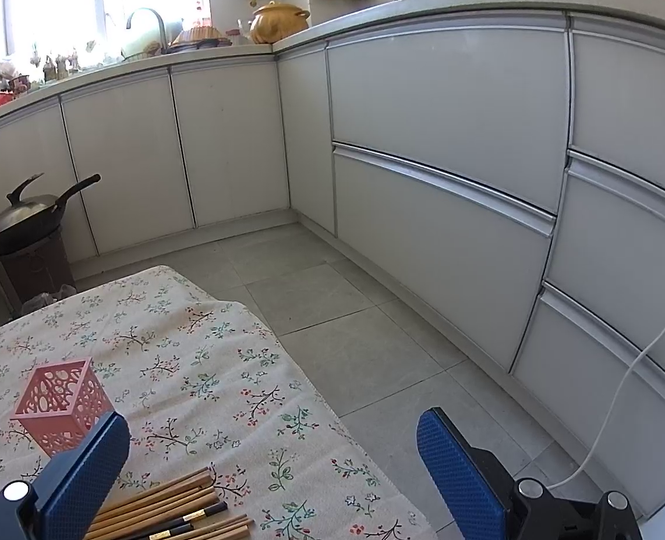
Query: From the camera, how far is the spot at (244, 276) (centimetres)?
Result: The camera is 117.9 centimetres from the spot at (244, 276).
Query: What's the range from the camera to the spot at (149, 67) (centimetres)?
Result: The depth is 99.5 centimetres.
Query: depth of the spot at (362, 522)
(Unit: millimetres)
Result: 245 millimetres or so.
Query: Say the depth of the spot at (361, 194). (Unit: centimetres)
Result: Somewhere near 99.9 centimetres.
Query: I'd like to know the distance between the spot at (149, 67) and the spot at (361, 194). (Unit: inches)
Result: They're about 33.8 inches apart.
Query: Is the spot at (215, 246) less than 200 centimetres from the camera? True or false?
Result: True
